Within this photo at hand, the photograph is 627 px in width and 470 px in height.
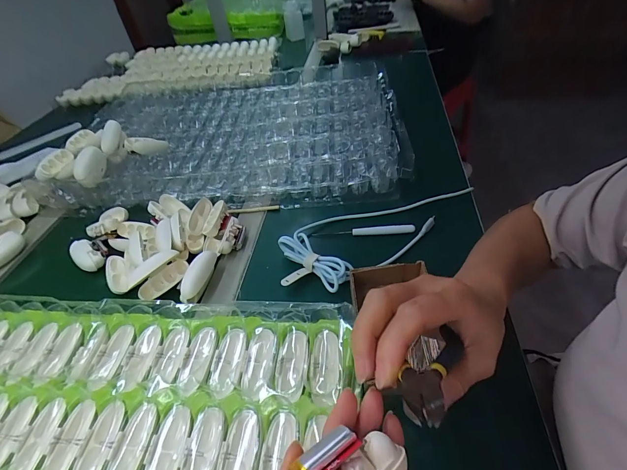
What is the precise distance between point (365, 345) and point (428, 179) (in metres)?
1.059

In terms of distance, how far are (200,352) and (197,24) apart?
1.219 m

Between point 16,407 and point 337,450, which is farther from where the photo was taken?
point 16,407

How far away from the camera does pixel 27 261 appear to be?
50.2 centimetres

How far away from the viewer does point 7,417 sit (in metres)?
0.297

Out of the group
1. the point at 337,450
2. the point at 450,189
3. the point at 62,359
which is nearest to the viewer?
the point at 337,450

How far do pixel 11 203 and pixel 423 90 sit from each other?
1004 millimetres

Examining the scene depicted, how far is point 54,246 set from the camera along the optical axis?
1.677ft

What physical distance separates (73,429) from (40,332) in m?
0.131

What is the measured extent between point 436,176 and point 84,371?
1111 millimetres

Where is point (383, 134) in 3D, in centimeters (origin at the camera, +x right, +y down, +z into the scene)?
(11.0, -15.7, 51.3)

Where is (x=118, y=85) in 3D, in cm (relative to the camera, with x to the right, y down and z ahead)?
(-53.3, -41.0, 89.4)

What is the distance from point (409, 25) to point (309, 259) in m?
1.172

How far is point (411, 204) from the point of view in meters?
0.462

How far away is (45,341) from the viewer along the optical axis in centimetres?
35.0

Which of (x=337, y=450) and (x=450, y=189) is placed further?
(x=450, y=189)

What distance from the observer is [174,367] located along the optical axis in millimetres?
309

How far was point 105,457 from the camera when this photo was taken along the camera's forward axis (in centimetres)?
26.4

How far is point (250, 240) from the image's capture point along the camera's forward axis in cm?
45.7

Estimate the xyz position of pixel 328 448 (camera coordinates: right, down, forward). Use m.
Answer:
(0.007, 0.101, 0.154)

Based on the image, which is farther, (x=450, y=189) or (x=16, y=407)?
(x=450, y=189)

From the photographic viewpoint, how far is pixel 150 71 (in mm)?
936

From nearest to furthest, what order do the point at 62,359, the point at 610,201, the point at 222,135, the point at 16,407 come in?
1. the point at 610,201
2. the point at 16,407
3. the point at 62,359
4. the point at 222,135
